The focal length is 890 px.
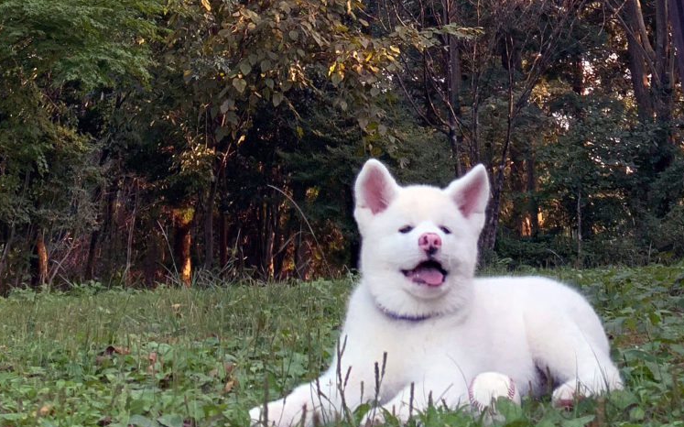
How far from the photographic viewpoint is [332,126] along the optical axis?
18316 mm

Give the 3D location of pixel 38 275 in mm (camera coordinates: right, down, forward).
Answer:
(-5856, 1197, 17438)

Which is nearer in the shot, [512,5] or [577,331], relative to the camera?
[577,331]

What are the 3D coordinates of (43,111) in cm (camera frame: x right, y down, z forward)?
(-503, -172, 1531)

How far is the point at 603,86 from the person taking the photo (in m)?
28.1

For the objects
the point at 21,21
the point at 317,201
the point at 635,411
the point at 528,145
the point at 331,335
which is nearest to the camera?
the point at 635,411

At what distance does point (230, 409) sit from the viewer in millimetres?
3584

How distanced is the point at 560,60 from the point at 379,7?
34.1ft

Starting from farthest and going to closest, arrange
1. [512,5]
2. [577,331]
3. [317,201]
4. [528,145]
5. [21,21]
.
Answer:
1. [528,145]
2. [317,201]
3. [512,5]
4. [21,21]
5. [577,331]

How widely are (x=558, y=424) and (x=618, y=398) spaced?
482 mm

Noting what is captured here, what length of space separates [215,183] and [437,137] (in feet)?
17.0

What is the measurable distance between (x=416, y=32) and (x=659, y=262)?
18.8 ft

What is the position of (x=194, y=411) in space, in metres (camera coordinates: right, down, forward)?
(-0.58, 0.78, 3.50)

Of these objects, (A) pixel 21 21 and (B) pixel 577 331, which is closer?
(B) pixel 577 331

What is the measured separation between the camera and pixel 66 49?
12134 millimetres

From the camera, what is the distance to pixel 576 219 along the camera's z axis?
20073mm

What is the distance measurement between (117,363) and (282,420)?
1.80m

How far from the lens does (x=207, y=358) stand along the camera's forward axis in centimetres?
499

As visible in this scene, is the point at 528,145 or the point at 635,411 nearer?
the point at 635,411

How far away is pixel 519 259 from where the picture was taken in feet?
60.0

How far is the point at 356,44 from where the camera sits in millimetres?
12361

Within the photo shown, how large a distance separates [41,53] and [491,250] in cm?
746

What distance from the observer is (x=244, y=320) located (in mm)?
6511
